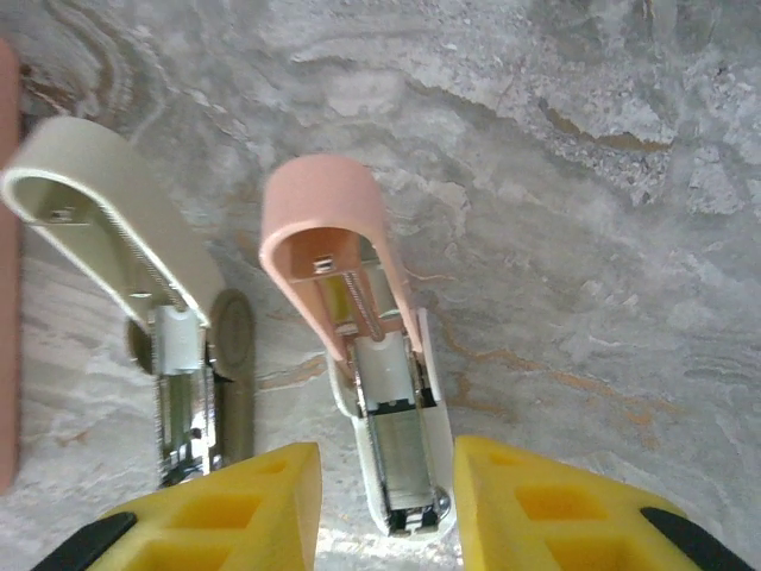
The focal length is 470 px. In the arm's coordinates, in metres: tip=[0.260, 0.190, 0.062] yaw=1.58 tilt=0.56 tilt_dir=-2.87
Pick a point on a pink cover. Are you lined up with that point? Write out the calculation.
Pink cover: pixel (12, 284)
Where the gripper would land: (404, 430)
Offset right in the picture: about -0.135 m
Offset up in the picture: about 0.044 m
Picture right, in the arm's axes = (cos(yaw), sin(yaw)) = (cos(1.58), sin(1.58)) = (-0.009, 1.000)
Picture up, in the arm's axes = (-sin(yaw), cos(yaw)) = (-1.000, -0.009)
Move = offset right * picture right + offset up * picture up = -0.135 * (-0.009, 1.000) + 0.044 * (-1.000, -0.009) = (-0.043, -0.135) m
Target = tip + move = (0.260, 0.190) + (-0.043, -0.135) = (0.217, 0.055) m
Length of the move = sqrt((-0.043)^2 + (-0.135)^2) = 0.142 m
Lined up (within 0.02 m)? 0.142 >= 0.02, so no
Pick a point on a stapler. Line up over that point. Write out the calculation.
Stapler: pixel (326, 252)
Where the gripper would land: (404, 430)
Offset right in the picture: about -0.008 m
Offset up in the picture: about 0.041 m
Picture right, in the arm's axes = (cos(yaw), sin(yaw)) = (cos(1.58), sin(1.58)) = (-0.009, 1.000)
Picture up, in the arm's axes = (-sin(yaw), cos(yaw)) = (-1.000, -0.009)
Move = offset right * picture right + offset up * picture up = -0.008 * (-0.009, 1.000) + 0.041 * (-1.000, -0.009) = (-0.041, -0.008) m
Target = tip + move = (0.260, 0.190) + (-0.041, -0.008) = (0.219, 0.182) m
Length of the move = sqrt((-0.041)^2 + (-0.008)^2) = 0.042 m
Lined up already (within 0.02 m)? 0.042 >= 0.02, so no
